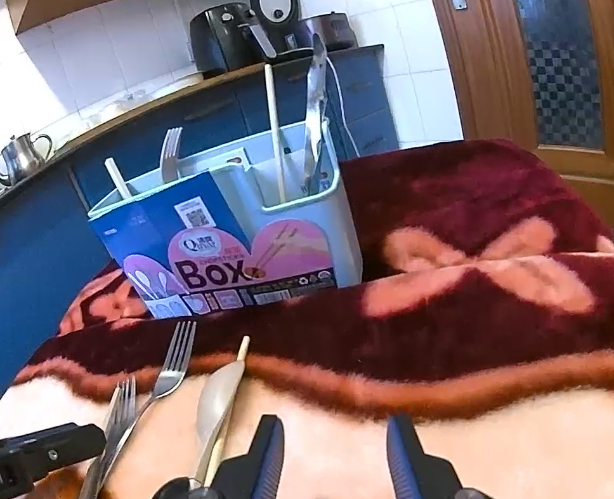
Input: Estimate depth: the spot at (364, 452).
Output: 14.6 cm.
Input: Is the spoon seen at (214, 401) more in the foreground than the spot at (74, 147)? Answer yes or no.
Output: Yes.
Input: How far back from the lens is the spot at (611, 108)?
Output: It's roughly 98.2 cm from the lens.
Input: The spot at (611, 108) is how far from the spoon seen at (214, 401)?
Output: Just about 147.2 cm.
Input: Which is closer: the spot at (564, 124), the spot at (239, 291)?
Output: I'd say the spot at (239, 291).
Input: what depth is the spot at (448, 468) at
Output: 8.4 cm or so.
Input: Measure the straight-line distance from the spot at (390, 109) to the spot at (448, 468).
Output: It's about 164.6 cm.
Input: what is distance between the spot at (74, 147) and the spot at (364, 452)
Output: 76.6 cm or so.
